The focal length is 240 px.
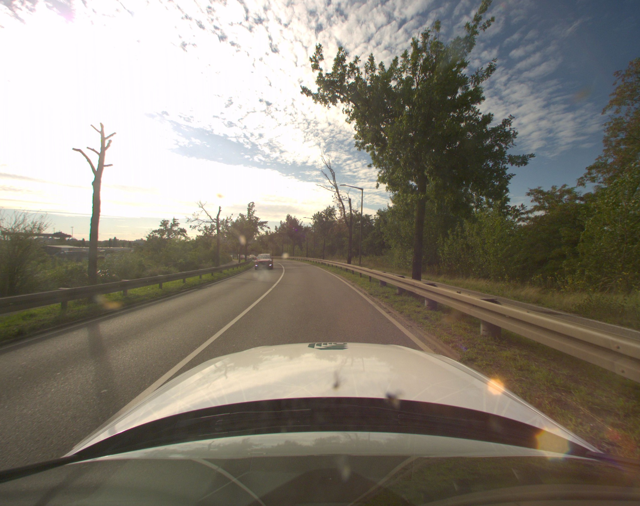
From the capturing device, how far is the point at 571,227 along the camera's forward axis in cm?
1394

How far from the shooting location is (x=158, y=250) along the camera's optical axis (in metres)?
25.2

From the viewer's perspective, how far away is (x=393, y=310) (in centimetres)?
601

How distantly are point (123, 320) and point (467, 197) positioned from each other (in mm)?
9671

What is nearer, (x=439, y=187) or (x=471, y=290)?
(x=439, y=187)

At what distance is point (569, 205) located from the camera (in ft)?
40.1

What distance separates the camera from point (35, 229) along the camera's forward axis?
8.80 m

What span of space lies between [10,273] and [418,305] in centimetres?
1282

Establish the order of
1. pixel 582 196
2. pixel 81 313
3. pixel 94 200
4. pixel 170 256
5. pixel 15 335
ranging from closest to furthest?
pixel 15 335, pixel 81 313, pixel 94 200, pixel 582 196, pixel 170 256

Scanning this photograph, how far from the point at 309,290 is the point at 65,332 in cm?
697

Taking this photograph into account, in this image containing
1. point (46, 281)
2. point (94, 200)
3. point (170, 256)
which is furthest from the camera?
point (170, 256)

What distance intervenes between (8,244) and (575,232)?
23683 mm

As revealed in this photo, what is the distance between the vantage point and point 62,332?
5.02 m

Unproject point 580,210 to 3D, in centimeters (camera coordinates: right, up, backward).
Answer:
(1325, 210, -1238)

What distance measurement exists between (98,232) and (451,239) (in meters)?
19.4

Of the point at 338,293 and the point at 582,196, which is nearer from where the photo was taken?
the point at 338,293

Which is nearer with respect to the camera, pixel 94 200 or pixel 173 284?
pixel 94 200

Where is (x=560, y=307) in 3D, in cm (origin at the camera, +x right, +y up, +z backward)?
(625, -145, -633)

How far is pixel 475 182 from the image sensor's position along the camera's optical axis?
654 cm

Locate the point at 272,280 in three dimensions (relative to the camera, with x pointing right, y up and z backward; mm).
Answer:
(-3149, -1741, -14598)

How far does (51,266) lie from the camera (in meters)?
9.12

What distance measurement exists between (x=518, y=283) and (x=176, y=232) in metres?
36.6

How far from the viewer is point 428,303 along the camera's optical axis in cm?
585
